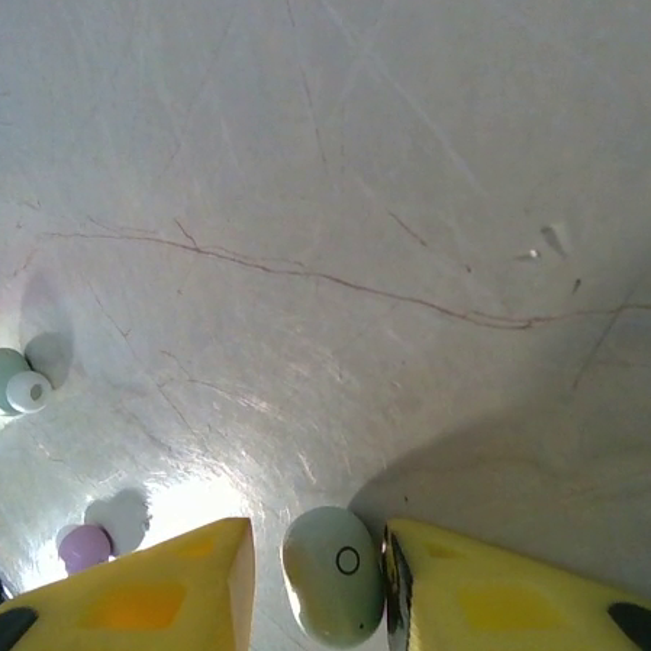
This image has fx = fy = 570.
- If the pale whitish-green earbud at (338, 574) slid steadily leftward across the picture while the purple earbud at (83, 545) stayed put, would their side-to-side gap shrink at first?
= yes
- If a pointer moved straight across the picture from right to left, would it pass the purple earbud at (83, 545) before the pale whitish-green earbud at (338, 574)?
= no
- First claim: the pale whitish-green earbud at (338, 574) is not nearer the camera than the purple earbud at (83, 545). Second claim: the purple earbud at (83, 545) is not nearer the camera than the pale whitish-green earbud at (338, 574). Which is accurate, the second claim or the first claim?
= the second claim
